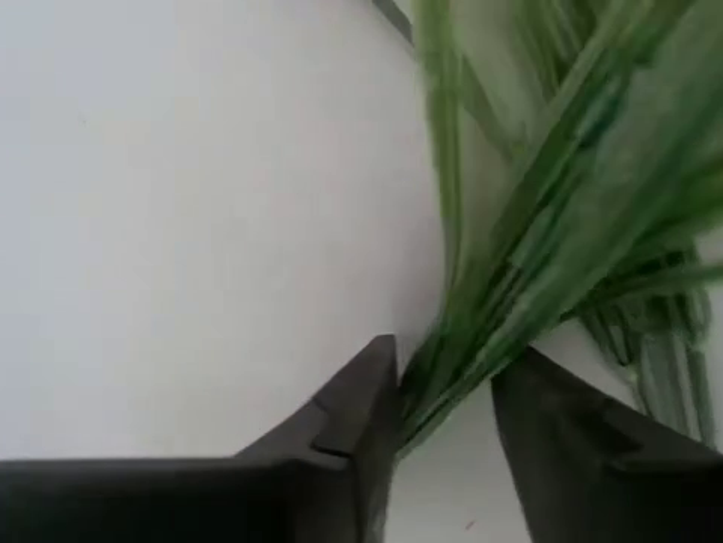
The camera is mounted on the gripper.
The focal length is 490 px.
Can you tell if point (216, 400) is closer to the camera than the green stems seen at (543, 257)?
no
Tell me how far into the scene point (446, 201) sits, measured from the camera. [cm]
Maybe 10.7 cm.
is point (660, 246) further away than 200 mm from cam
no
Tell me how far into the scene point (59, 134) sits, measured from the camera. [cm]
12.5 cm or so.
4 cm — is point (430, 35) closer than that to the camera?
no
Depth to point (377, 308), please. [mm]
Estimated at 113 mm.
